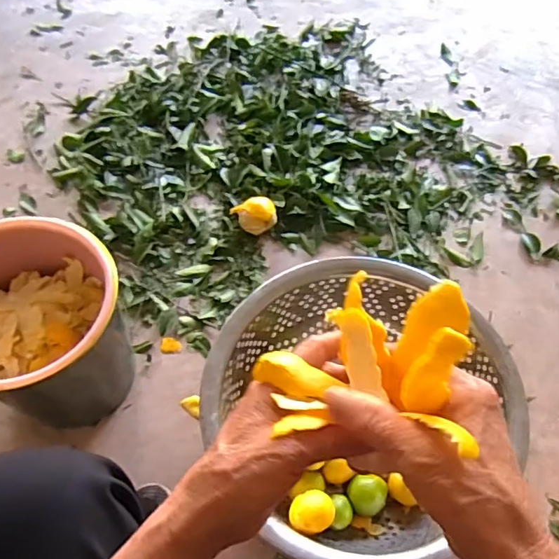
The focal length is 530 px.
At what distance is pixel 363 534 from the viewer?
69.2 cm

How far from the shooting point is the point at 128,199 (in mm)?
993

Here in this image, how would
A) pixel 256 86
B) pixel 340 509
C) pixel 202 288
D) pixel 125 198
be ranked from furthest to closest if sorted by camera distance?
1. pixel 256 86
2. pixel 125 198
3. pixel 202 288
4. pixel 340 509

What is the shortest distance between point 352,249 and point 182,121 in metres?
0.437

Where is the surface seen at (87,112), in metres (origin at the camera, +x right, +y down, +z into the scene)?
(-0.383, -0.332, 1.104)

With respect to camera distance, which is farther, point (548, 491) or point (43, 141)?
point (43, 141)

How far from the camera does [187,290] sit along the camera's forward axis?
2.937ft

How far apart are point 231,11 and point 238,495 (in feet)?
4.183

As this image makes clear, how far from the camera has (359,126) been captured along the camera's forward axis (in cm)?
110.1

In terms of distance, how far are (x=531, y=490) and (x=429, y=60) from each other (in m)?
0.956

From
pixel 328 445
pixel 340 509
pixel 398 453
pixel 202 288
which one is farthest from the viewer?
pixel 202 288

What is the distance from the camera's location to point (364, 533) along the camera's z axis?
69.3 centimetres

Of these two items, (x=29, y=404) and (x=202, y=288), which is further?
(x=202, y=288)

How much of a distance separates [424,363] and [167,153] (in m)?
0.895

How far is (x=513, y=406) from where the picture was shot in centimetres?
67.6

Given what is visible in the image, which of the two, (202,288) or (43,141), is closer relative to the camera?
(202,288)

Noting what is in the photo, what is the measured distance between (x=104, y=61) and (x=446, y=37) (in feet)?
2.584

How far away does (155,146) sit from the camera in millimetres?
1049

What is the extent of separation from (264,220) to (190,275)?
0.159 meters

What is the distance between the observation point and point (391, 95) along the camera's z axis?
46.33 inches

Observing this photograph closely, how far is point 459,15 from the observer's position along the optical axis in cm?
133.2

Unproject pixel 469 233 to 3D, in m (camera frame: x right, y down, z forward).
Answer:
(0.359, -0.085, 0.986)

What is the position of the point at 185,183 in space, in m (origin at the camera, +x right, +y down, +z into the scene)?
(-0.176, -0.178, 1.019)
